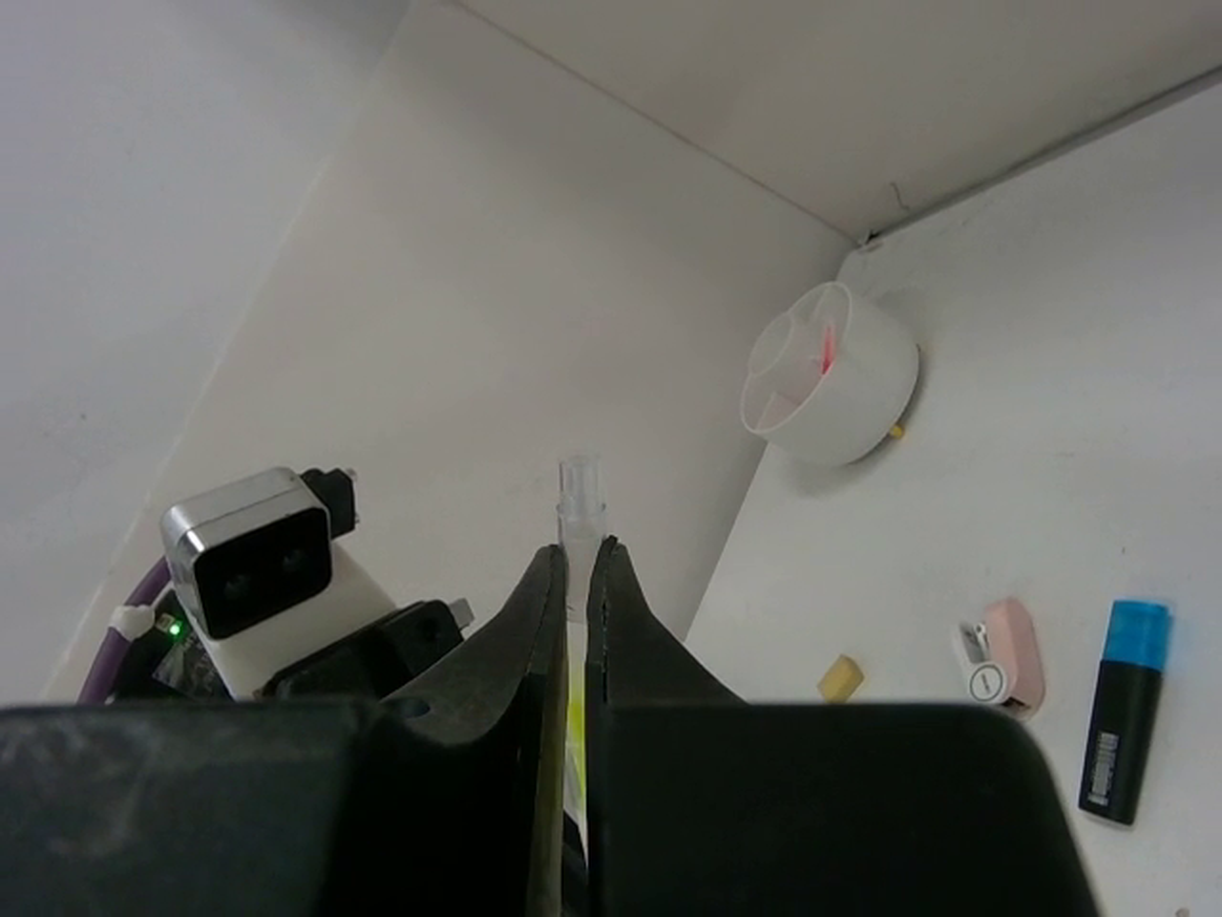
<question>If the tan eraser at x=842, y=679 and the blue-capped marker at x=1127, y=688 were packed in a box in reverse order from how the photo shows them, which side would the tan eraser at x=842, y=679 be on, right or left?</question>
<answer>Right</answer>
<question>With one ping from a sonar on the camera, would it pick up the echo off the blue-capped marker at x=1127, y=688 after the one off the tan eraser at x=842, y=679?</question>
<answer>No</answer>
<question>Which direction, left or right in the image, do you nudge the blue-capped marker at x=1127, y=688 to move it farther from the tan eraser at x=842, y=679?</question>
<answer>Right</answer>
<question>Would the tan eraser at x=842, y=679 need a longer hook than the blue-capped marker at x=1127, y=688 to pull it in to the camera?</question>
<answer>Yes</answer>
